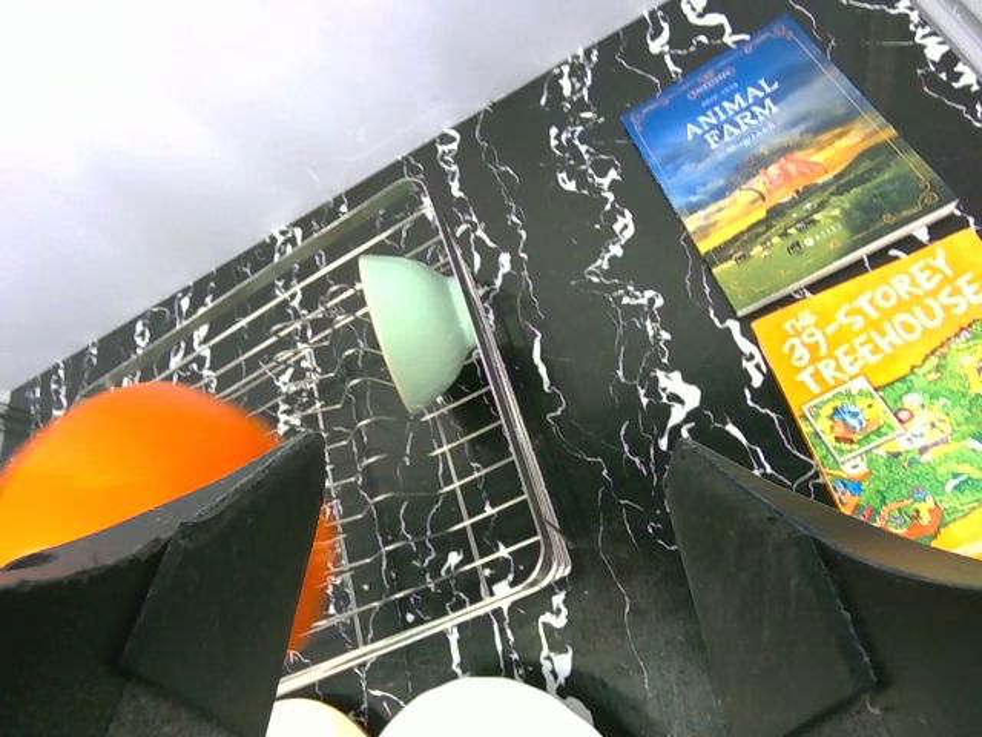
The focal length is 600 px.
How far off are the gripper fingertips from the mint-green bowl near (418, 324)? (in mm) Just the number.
256
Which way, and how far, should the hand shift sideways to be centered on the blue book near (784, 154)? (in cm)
right 21.1
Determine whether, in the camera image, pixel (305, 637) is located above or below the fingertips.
below
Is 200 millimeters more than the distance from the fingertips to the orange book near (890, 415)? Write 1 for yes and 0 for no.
0
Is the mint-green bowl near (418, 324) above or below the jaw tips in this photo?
above
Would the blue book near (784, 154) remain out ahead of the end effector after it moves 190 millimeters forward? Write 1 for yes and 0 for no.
1
